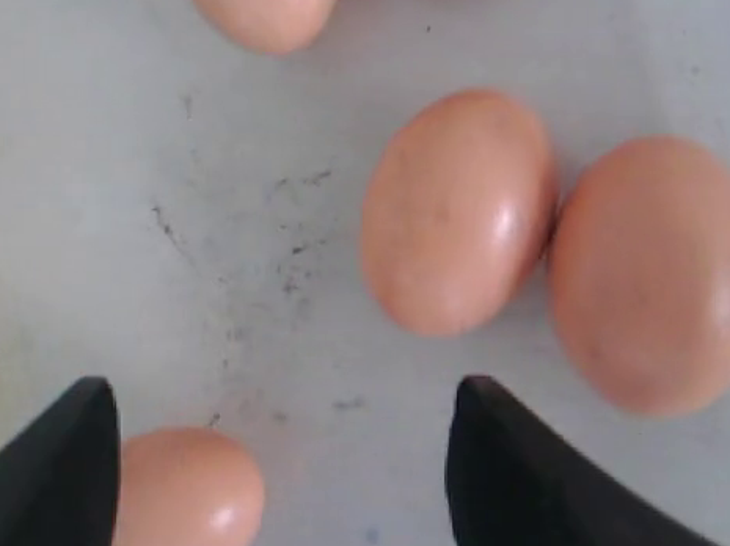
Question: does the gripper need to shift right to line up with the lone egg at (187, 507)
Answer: no

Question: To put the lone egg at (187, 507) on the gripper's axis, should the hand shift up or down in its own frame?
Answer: down

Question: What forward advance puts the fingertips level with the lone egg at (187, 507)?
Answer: 5.3 cm

